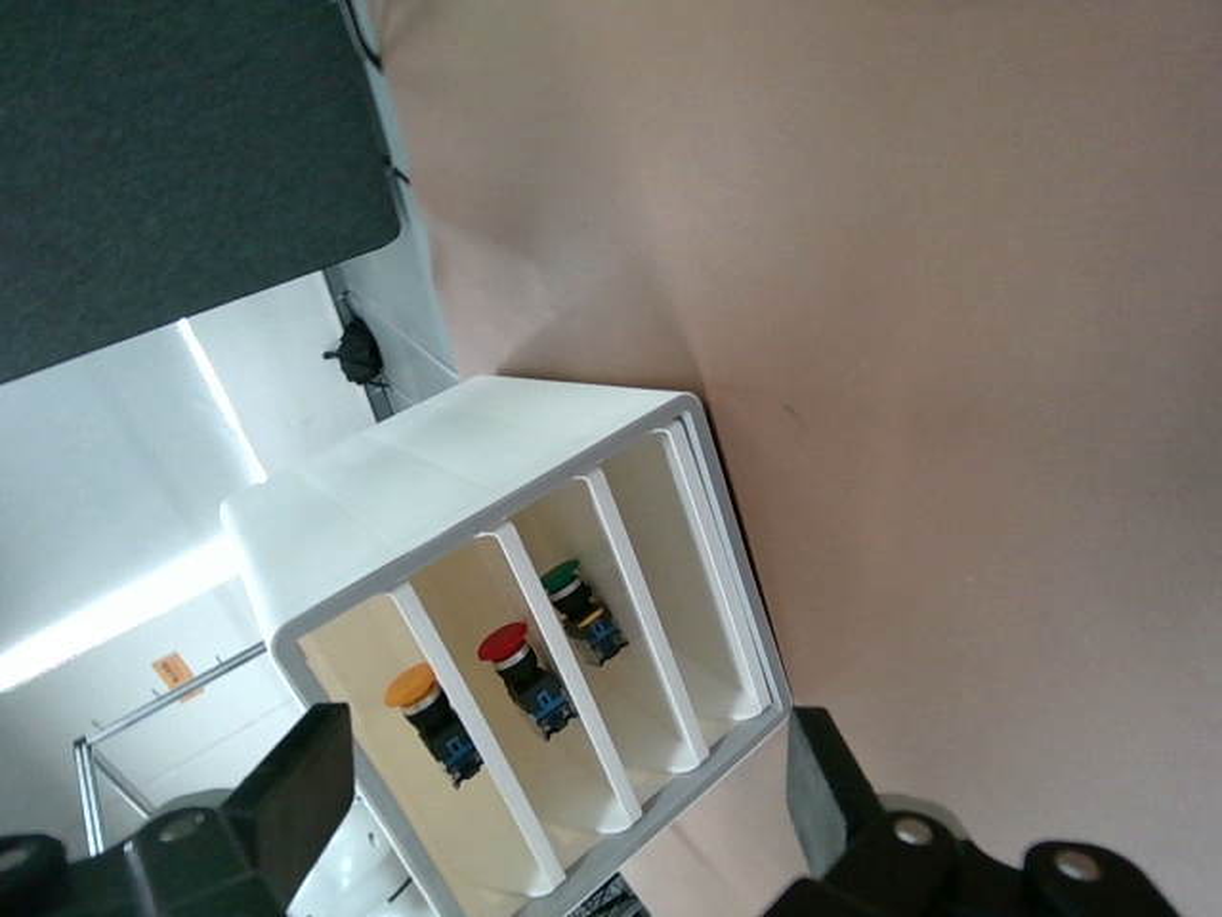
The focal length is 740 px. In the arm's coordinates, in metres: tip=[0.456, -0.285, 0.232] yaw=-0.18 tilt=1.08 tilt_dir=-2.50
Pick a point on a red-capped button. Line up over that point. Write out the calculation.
Red-capped button: pixel (506, 639)
Spot straight below the gripper: (1093, 341)
Offset right in the image ≈ -0.198 m
Offset up in the image ≈ -0.277 m
Image right, in the arm's axes = (cos(yaw), sin(yaw)) = (cos(-0.18), sin(-0.18)) = (0.984, -0.179)
Image up, in the arm's axes = (-sin(yaw), cos(yaw)) = (0.179, 0.984)
Move = offset right · image right + offset up · image up = -0.198 · (0.984, -0.179) + (-0.277) · (0.179, 0.984) = (-0.244, -0.237) m
Target = tip + move = (0.456, -0.285) + (-0.244, -0.237) = (0.212, -0.522) m
Distance to move = √((-0.244)² + (-0.237)²) = 0.340 m
Already lined up (within 0.02 m)? 0.340 ≥ 0.02, so no
